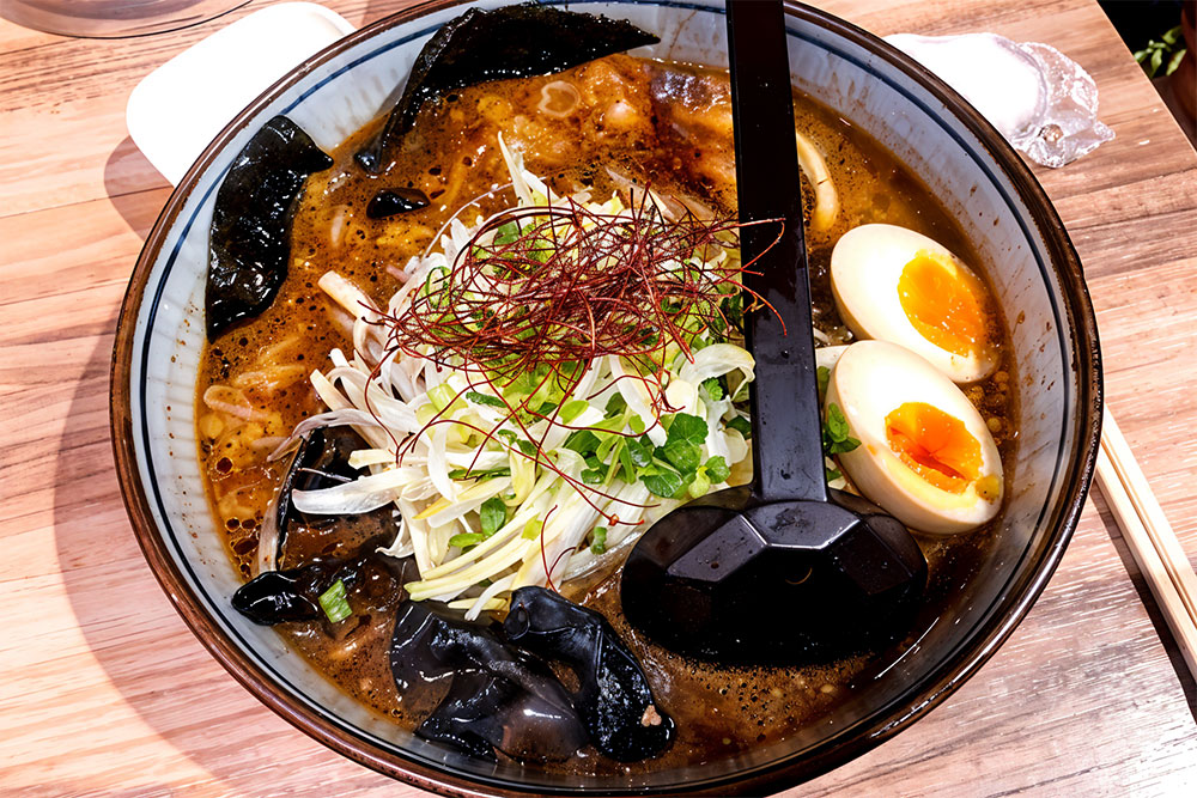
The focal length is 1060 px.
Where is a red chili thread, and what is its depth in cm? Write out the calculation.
Pixel: (569, 306)
Opposite edges: (375, 367), (781, 235)
Size in the image = √((781 - 375)² + (367 - 235)²) = 427 px
True size ≈ 10.4 cm
Distance from the camera = focal length × true size / size in the image = 1060 × 10.4 / 427 = 25.8 cm
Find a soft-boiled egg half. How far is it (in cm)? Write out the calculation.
Pixel: (915, 439)
Opposite edges: (848, 348), (979, 525)
Size in the image = √((979 - 848)² + (525 - 348)²) = 220 px
True size ≈ 5.1 cm
Distance from the camera = focal length × true size / size in the image = 1060 × 5.1 / 220 = 24.6 cm
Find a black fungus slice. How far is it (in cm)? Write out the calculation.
Pixel: (256, 221)
Opposite edges: (213, 339), (290, 121)
Size in the image = √((290 - 213)² + (339 - 121)²) = 231 px
True size ≈ 6.0 cm
Distance from the camera = focal length × true size / size in the image = 1060 × 6.0 / 231 = 27.5 cm
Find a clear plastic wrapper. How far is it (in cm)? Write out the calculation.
Pixel: (1018, 91)
Opposite edges: (895, 34), (1109, 139)
Size in the image = √((1109 - 895)² + (139 - 34)²) = 238 px
True size ≈ 6.7 cm
Distance from the camera = focal length × true size / size in the image = 1060 × 6.7 / 238 = 29.8 cm
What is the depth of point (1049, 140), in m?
0.294
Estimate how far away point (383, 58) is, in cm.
27.9
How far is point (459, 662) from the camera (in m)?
0.242
